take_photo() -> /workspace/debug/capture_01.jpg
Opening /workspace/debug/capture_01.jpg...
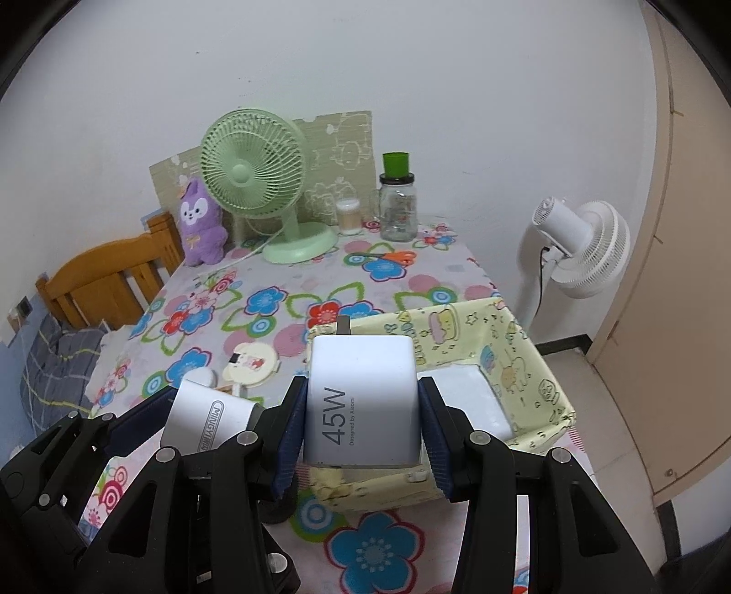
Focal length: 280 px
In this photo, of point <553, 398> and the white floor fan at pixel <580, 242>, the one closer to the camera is point <553, 398>.
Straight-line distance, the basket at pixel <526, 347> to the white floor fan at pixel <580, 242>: 54.1 cm.
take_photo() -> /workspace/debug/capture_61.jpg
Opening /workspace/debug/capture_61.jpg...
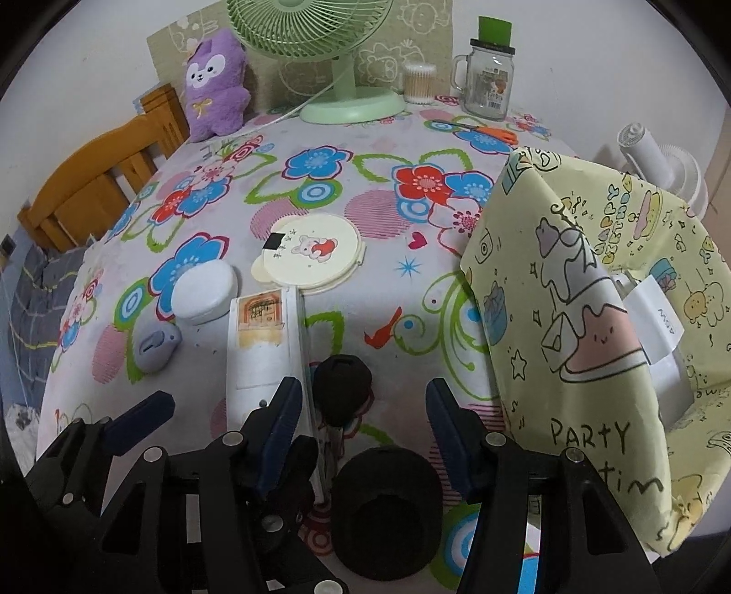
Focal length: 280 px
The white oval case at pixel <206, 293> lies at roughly 17.1 cm from the camera.
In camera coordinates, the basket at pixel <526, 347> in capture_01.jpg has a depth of 22.6 cm.
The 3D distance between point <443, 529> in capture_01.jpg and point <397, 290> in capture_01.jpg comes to 35.0 cm.
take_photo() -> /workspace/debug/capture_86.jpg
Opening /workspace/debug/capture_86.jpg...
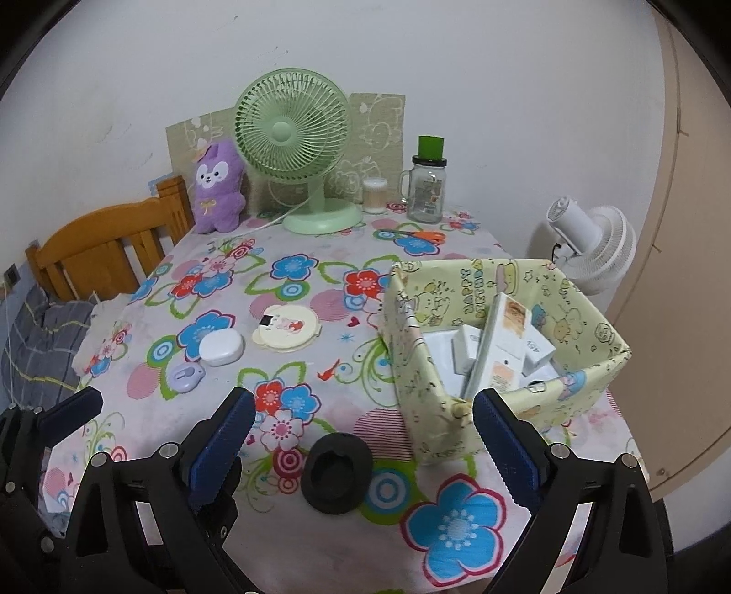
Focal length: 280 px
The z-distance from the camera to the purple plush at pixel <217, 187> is 51.2 cm.
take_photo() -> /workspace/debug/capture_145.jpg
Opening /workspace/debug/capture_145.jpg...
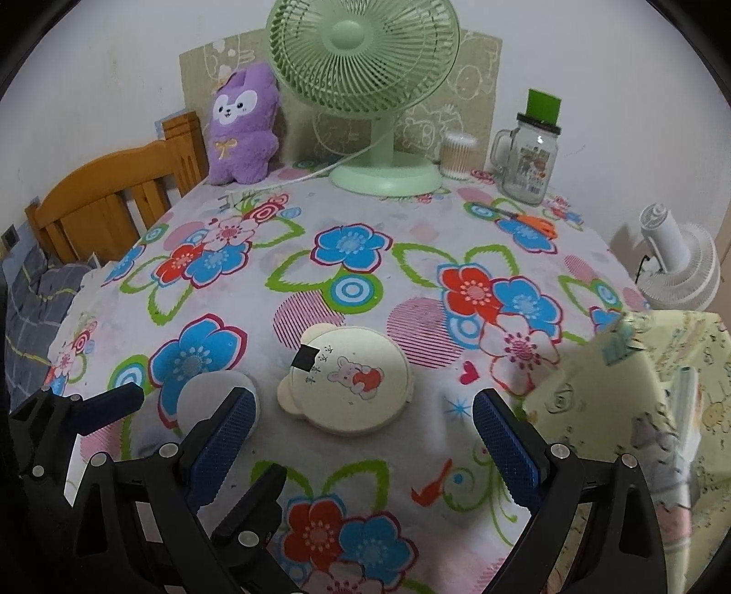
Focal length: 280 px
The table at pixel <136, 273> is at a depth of 24.9 cm.
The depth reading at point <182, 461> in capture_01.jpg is 6.3 cm.
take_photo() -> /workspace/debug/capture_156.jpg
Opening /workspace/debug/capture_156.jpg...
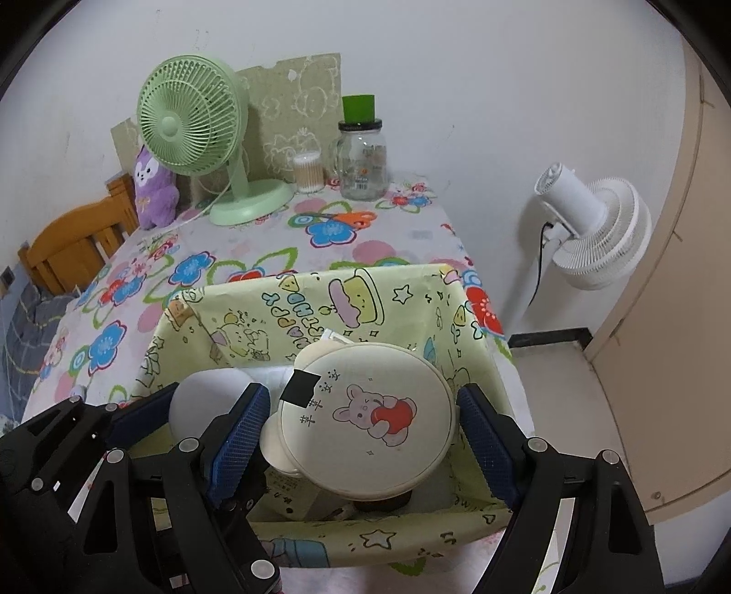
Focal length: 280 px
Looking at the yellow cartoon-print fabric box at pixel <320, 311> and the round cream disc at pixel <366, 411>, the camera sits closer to the round cream disc.
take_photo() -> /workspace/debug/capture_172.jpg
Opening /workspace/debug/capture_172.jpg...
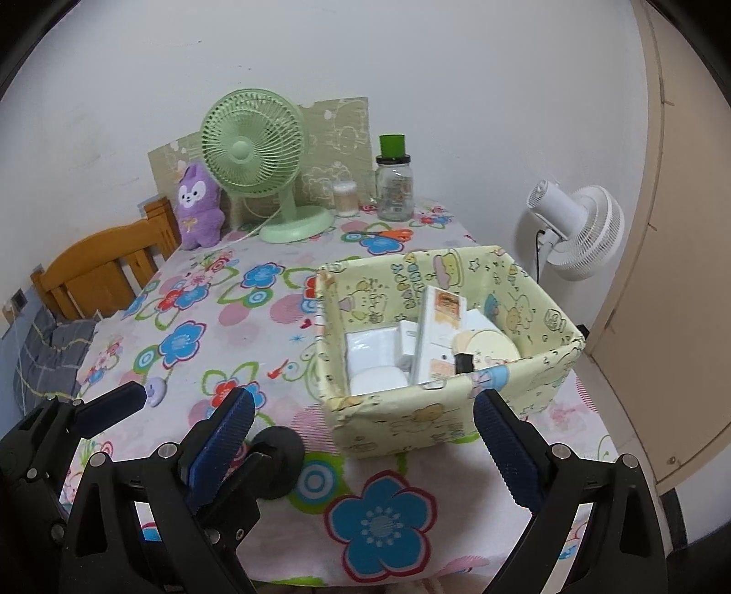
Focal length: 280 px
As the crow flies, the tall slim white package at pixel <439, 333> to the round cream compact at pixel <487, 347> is 4.7 cm.
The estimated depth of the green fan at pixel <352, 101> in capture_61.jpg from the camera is 34.2 cm.
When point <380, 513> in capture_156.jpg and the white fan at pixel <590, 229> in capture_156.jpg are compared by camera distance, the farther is the white fan at pixel <590, 229> in capture_156.jpg.
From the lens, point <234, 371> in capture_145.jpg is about 15.7 cm away.
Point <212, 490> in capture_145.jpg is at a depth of 6.6 cm.
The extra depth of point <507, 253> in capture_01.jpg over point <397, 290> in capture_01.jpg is 32.2 cm.
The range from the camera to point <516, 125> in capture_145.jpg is 38.2 cm.
